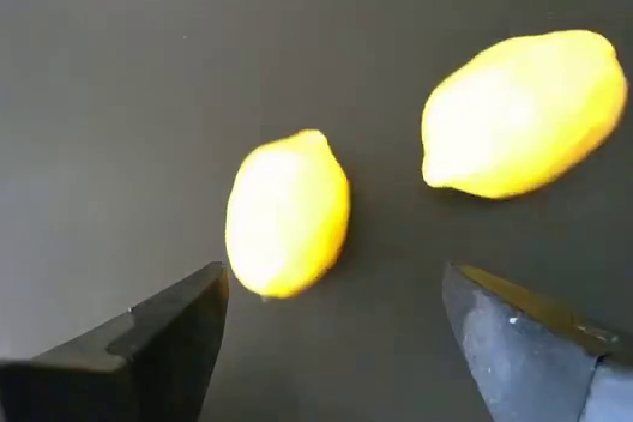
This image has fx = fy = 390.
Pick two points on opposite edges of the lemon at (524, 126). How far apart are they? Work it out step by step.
Real span: about 4.7 cm
Edges: (486, 49), (552, 180)
Span in the image = sqrt((552 - 486)^2 + (180 - 49)^2) = 147 px
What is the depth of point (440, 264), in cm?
16.0
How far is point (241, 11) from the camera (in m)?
0.211
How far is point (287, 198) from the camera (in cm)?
11.9
